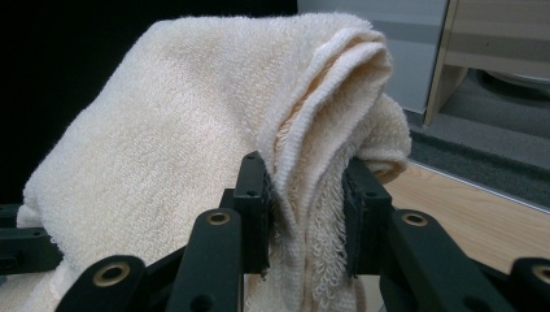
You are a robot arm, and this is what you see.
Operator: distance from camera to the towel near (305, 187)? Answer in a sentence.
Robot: I'd say 0.083 m.
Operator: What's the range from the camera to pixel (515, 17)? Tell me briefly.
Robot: Estimated at 0.970 m.
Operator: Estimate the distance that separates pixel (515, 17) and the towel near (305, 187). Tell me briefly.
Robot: 1.305 m
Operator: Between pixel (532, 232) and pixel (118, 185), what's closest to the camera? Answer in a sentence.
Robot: Pixel (118, 185) is the nearer one.
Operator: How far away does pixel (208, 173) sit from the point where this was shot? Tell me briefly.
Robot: Depth: 0.103 m.
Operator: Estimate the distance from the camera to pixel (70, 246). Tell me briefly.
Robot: Roughly 0.121 m.
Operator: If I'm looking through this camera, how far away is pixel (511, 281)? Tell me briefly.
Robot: Roughly 0.058 m.
